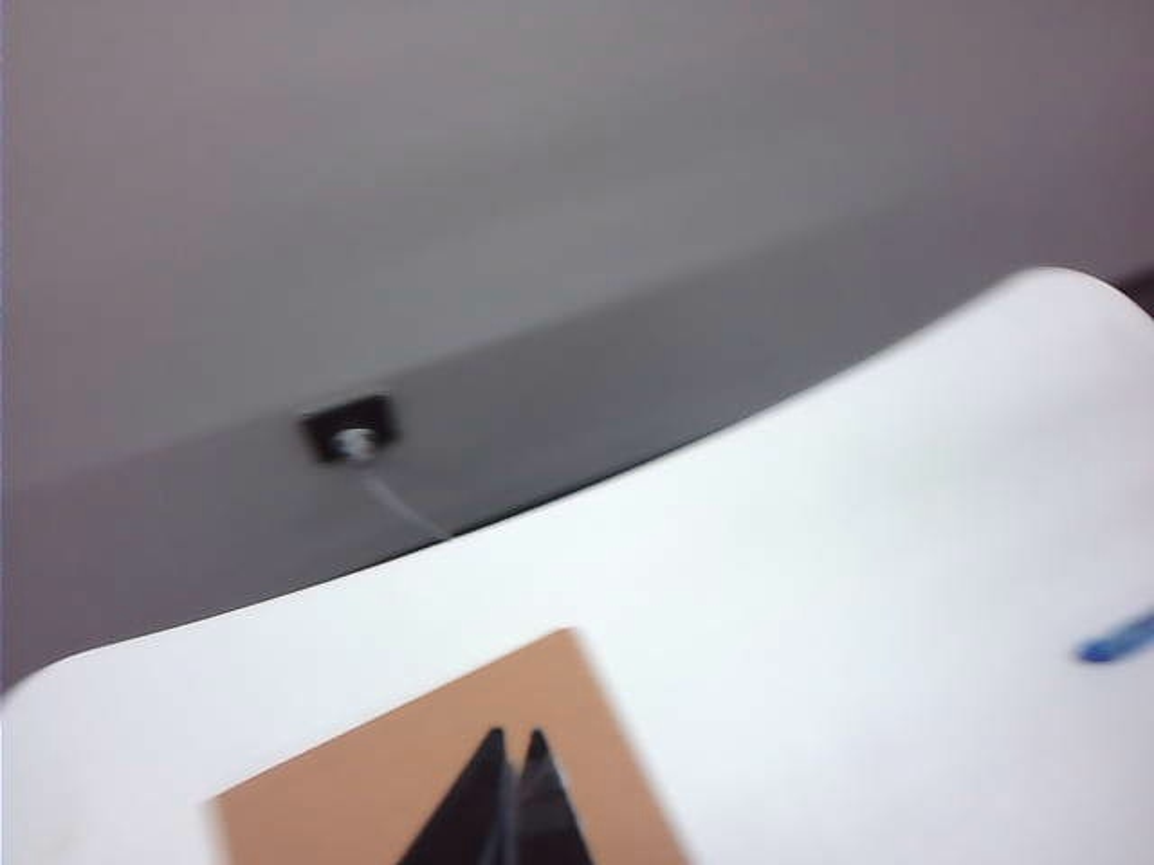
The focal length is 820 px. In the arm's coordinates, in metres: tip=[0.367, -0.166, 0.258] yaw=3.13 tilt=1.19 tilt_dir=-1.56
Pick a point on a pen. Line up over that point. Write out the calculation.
Pen: at (1117, 638)
Going straight down, the gripper lands: below the picture
Gap right in the picture ≈ 0.265 m
Gap up in the picture ≈ 0.161 m
Picture right, in the arm's axes = (cos(yaw), sin(yaw)) = (cos(3.13), sin(3.13)) = (-1.000, 0.012)
Picture up, in the arm's axes = (-sin(yaw), cos(yaw)) = (-0.012, -1.000)
Move = gap right × picture right + gap up × picture up = 0.265 × (-1.000, 0.012) + 0.161 × (-0.012, -1.000) = (-0.267, -0.158) m
New position = tip + move = (0.367, -0.166) + (-0.267, -0.158) = (0.100, -0.324) m
Distance to move = √((-0.267)² + (-0.158)²) = 0.310 m
Lined up before the move (within 0.02 m)? 0.310 ≥ 0.02, so no
